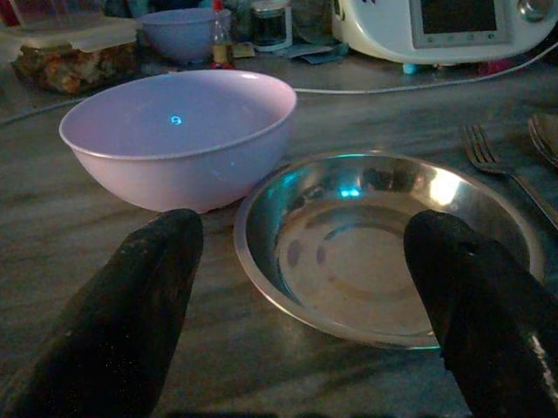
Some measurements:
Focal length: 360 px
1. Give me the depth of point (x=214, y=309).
6.6 inches
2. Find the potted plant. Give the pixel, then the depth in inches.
can't see any potted plant
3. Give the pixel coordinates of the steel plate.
(x=384, y=244)
